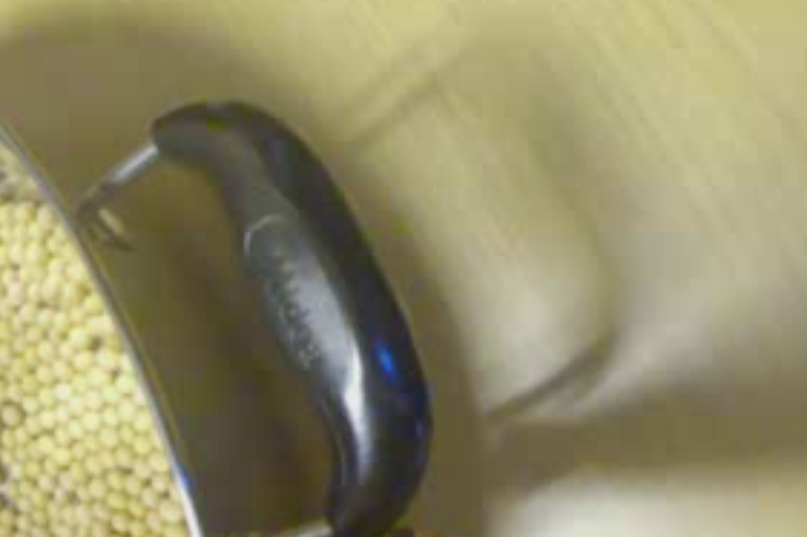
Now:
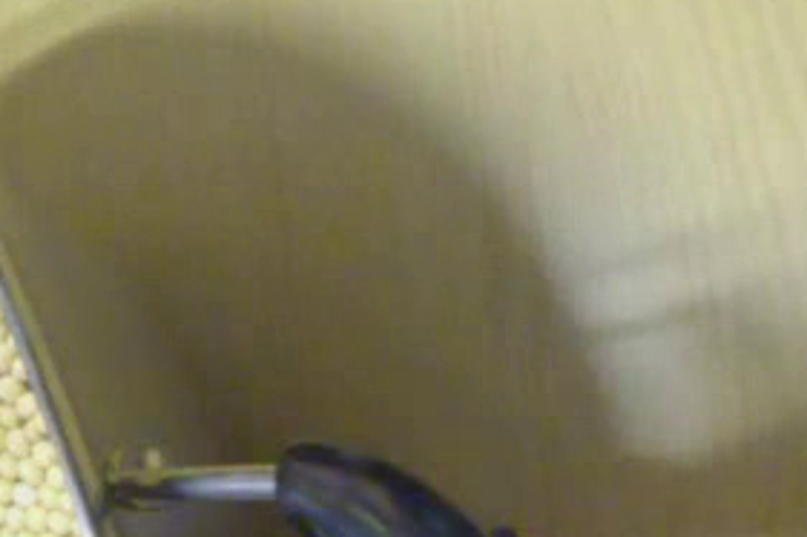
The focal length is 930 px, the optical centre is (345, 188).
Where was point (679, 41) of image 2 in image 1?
out of view
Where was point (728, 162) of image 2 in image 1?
[631, 11]
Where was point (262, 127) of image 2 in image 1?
hidden
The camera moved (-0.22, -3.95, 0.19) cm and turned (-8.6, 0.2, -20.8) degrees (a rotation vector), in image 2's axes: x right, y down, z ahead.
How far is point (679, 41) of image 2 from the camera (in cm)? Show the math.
Match in image 1: out of view, so can't triangulate
Estimated depth ≈ 18.6 cm
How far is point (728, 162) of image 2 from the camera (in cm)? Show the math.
Match in image 1: (631, 11)
Lens distortion: too large to triangulate
Estimated depth ≈ 17.9 cm
